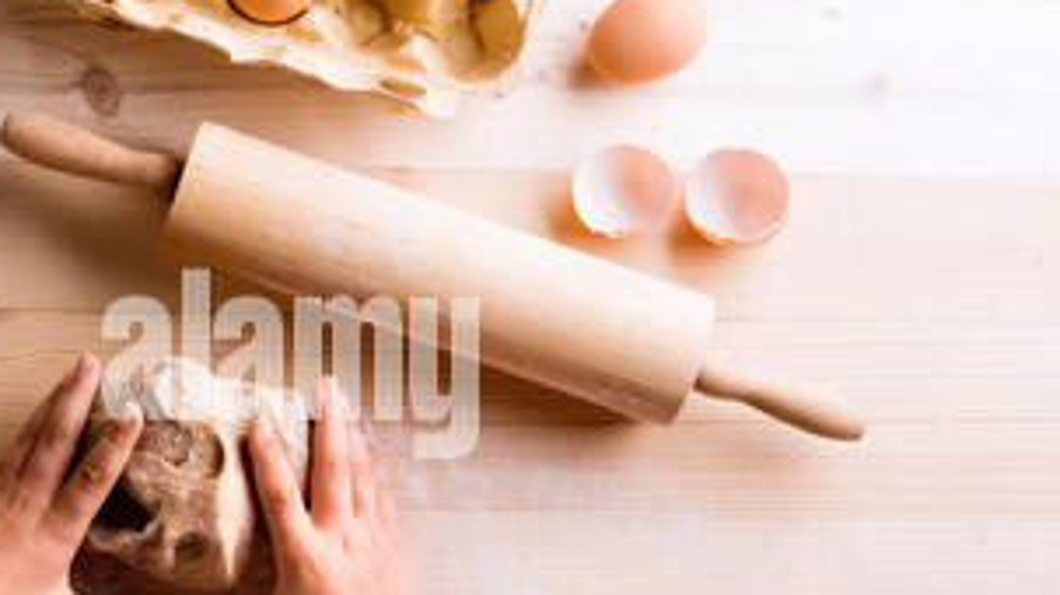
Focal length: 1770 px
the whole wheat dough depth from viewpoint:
79 cm
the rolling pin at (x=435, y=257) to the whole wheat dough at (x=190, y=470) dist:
14 cm
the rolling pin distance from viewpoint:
79 cm
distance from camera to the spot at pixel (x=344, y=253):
79 cm
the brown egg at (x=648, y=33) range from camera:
82 cm
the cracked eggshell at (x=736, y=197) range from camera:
85 cm
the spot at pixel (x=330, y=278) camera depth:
80 cm
